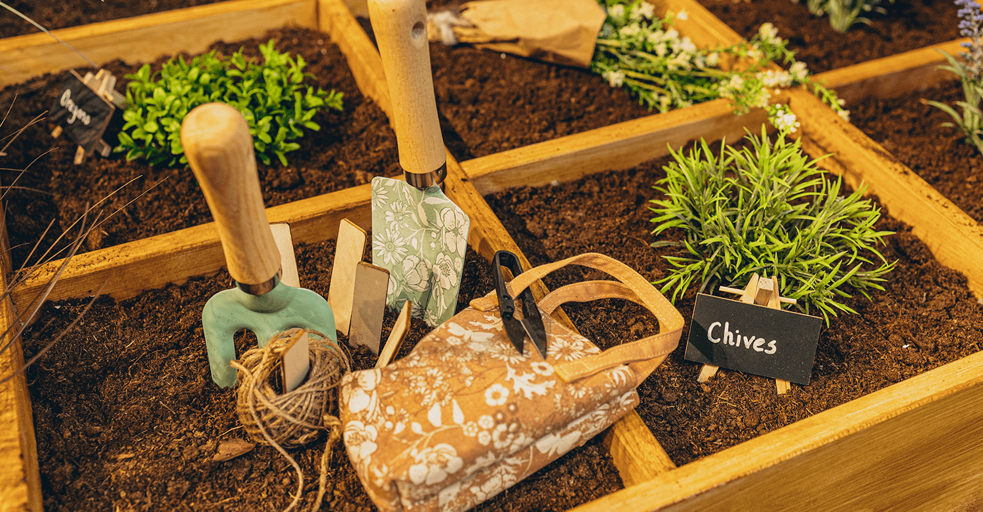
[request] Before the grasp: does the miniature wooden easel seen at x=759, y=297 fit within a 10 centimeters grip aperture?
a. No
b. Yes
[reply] b
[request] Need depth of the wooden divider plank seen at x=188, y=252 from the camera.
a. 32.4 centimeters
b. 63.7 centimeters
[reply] b
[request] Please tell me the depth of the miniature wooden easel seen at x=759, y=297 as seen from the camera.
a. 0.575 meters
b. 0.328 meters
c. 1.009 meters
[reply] a
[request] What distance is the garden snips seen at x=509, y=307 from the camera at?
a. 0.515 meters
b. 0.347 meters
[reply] a
